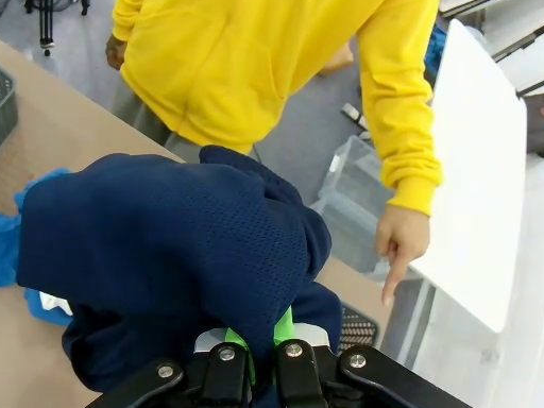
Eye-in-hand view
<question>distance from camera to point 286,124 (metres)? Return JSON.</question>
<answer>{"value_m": 1.99}</answer>
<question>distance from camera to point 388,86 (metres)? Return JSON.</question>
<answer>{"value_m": 0.60}</answer>
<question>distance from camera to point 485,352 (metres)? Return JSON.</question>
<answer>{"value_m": 1.56}</answer>
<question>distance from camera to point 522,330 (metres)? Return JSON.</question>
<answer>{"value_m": 1.44}</answer>
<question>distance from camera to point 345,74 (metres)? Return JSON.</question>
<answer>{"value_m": 2.29}</answer>
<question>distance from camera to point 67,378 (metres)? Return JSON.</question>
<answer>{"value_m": 0.55}</answer>
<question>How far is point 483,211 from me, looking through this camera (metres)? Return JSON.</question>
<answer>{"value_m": 1.17}</answer>
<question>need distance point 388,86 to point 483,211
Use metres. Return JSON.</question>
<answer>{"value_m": 0.81}</answer>
